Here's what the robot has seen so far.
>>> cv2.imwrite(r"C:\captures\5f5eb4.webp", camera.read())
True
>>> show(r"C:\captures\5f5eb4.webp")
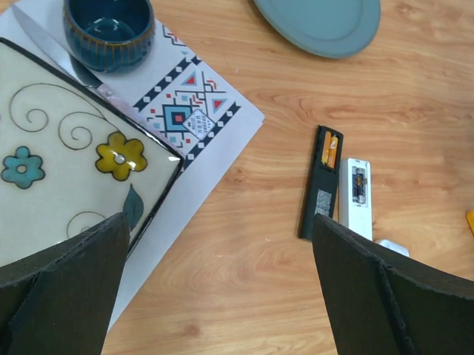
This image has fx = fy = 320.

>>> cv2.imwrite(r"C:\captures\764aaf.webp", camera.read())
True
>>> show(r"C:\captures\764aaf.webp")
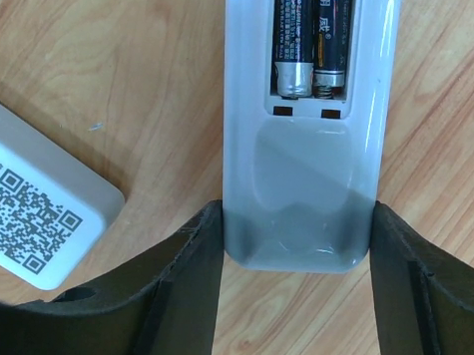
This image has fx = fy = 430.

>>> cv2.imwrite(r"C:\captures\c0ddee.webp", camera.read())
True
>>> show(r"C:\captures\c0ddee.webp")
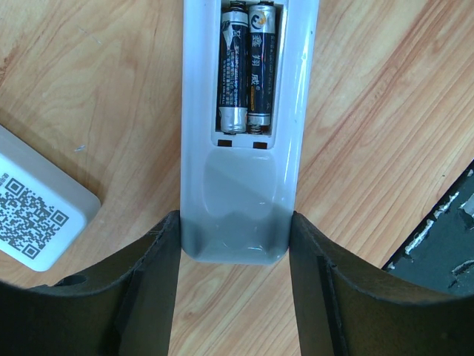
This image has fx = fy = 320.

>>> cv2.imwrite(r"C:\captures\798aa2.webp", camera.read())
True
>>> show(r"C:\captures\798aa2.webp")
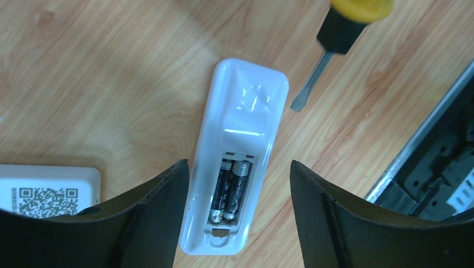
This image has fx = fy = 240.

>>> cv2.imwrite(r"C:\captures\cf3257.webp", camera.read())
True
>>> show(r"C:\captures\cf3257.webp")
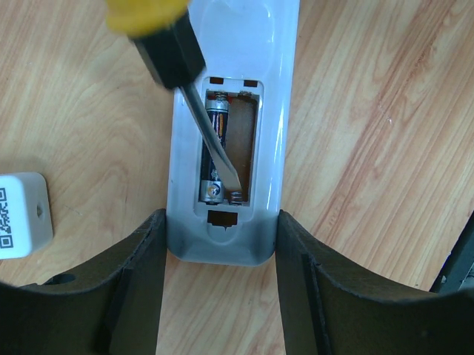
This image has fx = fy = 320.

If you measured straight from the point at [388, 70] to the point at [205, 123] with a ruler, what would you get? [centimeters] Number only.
10.6
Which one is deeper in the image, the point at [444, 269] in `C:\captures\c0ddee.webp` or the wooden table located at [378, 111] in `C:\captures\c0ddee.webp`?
point at [444, 269] in `C:\captures\c0ddee.webp`
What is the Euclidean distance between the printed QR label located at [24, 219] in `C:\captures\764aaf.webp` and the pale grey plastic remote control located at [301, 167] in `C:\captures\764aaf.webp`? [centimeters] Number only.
8.4
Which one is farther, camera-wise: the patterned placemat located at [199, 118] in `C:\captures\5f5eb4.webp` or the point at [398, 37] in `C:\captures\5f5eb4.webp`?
point at [398, 37] in `C:\captures\5f5eb4.webp`
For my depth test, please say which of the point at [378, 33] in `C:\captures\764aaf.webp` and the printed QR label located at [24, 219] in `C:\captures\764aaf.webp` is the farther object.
printed QR label located at [24, 219] in `C:\captures\764aaf.webp`
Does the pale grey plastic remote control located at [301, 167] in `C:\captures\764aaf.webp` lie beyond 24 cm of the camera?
no
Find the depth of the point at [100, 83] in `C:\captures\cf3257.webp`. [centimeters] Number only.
14.5
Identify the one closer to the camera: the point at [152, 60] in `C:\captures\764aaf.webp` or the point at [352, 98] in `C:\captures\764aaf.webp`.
point at [352, 98] in `C:\captures\764aaf.webp`
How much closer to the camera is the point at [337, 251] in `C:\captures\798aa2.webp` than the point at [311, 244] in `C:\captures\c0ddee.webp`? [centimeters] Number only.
2.9
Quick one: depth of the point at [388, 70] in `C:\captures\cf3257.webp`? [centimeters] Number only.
15.3
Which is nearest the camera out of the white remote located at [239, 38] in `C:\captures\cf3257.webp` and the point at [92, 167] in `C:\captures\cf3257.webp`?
white remote located at [239, 38] in `C:\captures\cf3257.webp`
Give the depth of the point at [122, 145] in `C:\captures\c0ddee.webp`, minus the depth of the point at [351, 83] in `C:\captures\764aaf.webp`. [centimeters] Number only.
2.4
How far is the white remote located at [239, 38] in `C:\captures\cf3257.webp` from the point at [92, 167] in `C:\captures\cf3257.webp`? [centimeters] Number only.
8.8
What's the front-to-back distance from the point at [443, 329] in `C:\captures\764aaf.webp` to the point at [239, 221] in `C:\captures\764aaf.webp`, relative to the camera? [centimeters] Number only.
6.4
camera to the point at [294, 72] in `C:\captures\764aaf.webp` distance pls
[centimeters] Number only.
11.7
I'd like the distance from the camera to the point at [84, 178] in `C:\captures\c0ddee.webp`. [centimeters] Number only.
14.4
